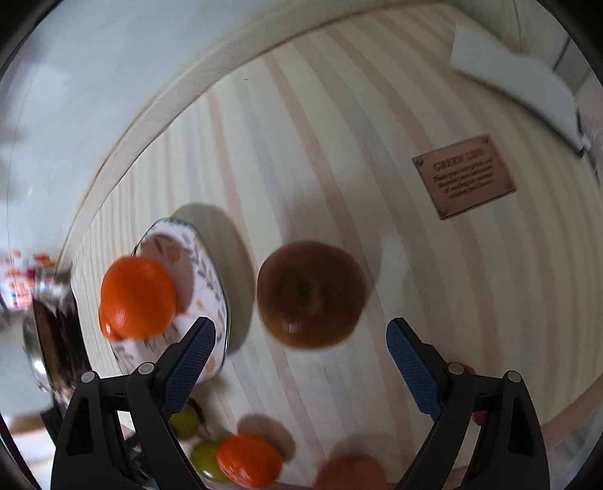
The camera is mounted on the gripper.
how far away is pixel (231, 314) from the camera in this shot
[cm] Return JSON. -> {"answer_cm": 19.0}
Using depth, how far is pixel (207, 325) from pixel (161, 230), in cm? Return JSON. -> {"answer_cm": 14.4}
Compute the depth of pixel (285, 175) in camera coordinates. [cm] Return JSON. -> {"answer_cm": 17.5}
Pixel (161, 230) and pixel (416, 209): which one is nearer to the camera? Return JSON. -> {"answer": "pixel (416, 209)"}
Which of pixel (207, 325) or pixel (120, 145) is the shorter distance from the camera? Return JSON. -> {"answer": "pixel (207, 325)"}
